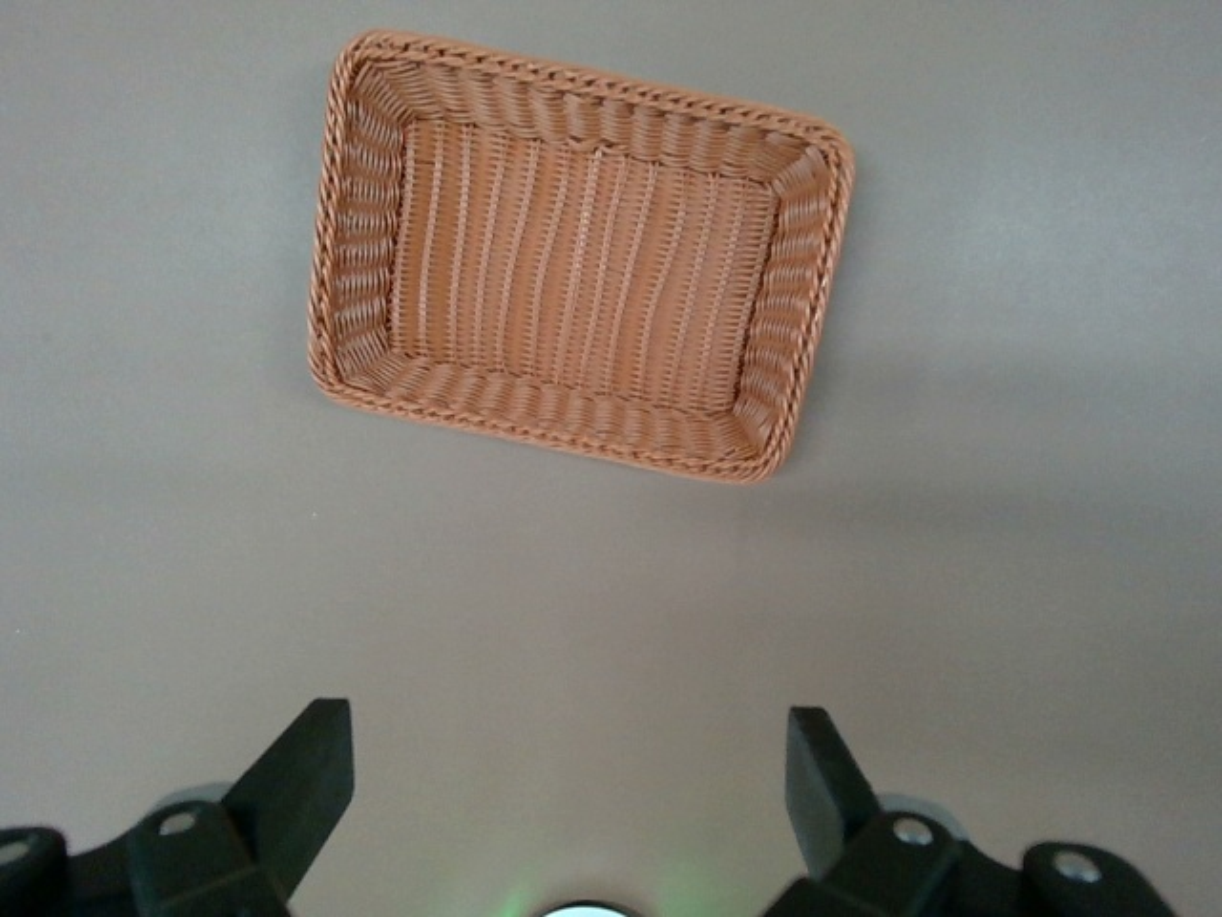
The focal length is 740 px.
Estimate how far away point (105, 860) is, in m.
0.105
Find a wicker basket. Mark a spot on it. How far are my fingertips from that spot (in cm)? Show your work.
Where the fingertips would meet: at (570, 746), depth ~ 16.4 cm
Wicker basket: at (575, 258), depth ~ 54.4 cm
Forward = object depth - fingertip depth = 54.4 - 16.4 = 38.0 cm
Right of the fingertips ~ -2.0 cm
Down from the fingertips ~ -21.5 cm
Straight-line distance = sqrt(forward**2 + right**2 + down**2) = sqrt(38.0**2 + (-2.0)**2 + (-21.5)**2) = 43.7 cm
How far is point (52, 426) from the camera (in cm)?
59.2
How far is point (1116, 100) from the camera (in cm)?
51.3
